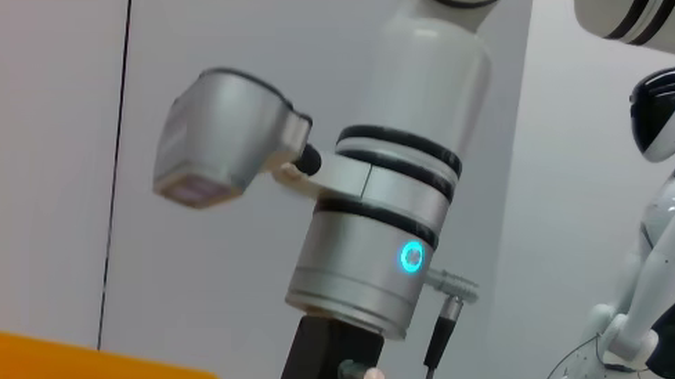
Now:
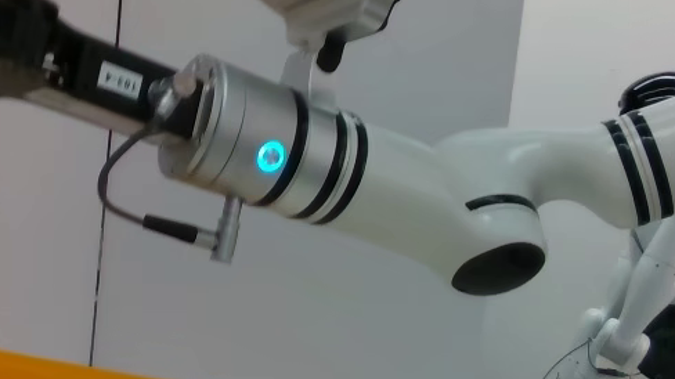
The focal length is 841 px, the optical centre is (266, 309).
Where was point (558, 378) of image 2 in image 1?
[565, 373]
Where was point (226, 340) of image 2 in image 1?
[233, 328]
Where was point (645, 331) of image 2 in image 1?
[653, 327]
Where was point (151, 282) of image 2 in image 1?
[159, 269]
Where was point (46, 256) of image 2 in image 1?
[55, 241]
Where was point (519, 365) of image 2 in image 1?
[526, 360]
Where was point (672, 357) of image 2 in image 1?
out of view
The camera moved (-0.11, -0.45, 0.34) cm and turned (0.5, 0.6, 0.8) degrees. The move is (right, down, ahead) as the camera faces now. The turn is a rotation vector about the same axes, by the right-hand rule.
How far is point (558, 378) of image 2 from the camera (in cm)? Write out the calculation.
Match in image 1: (565, 373)
Lens distortion: small
With the camera's turn undone = (565, 373) rotated by (-0.5, -0.6, -0.8) degrees = (556, 376)
Parallax in x = 556 - 558 = -2 px, too small to triangulate
Depth ~ 193.9 cm
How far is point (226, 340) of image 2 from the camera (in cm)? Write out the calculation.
Match in image 1: (233, 328)
Lens distortion: small
With the camera's turn undone = (233, 328) rotated by (-0.5, -0.6, -0.8) degrees = (224, 336)
Parallax in y = 336 - 340 = -4 px, too small to triangulate
Depth ~ 86.2 cm
